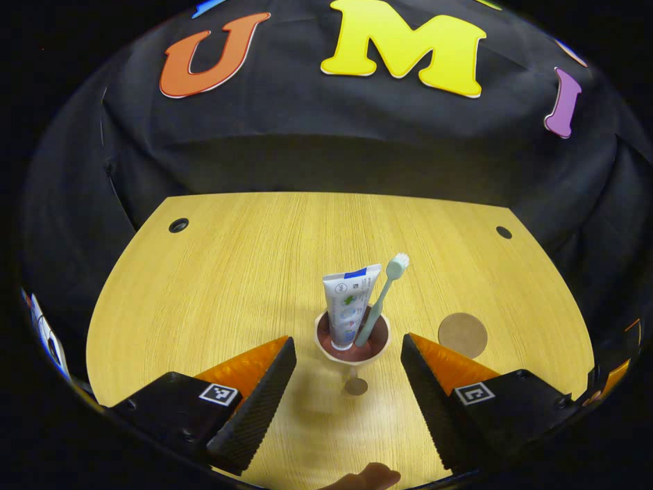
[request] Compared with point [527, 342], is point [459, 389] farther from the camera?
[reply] no
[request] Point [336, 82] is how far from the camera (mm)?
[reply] 347
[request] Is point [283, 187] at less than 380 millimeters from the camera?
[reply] no
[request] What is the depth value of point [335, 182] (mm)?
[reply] 533
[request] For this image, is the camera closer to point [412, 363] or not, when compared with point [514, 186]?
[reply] yes
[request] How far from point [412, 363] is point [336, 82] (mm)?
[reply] 528
